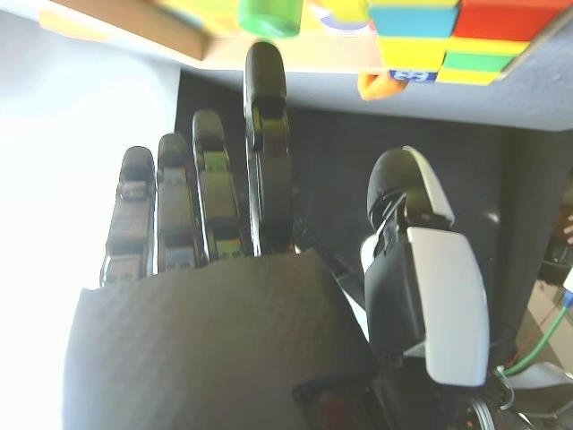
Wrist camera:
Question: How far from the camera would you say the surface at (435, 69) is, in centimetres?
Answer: 14.3

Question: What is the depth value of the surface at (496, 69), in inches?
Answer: 5.1

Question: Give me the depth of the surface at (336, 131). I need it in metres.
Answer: 0.648

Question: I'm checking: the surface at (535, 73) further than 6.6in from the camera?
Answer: Yes

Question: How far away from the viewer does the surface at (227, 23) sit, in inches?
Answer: 7.9

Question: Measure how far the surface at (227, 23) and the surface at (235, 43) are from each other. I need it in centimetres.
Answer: 2.2

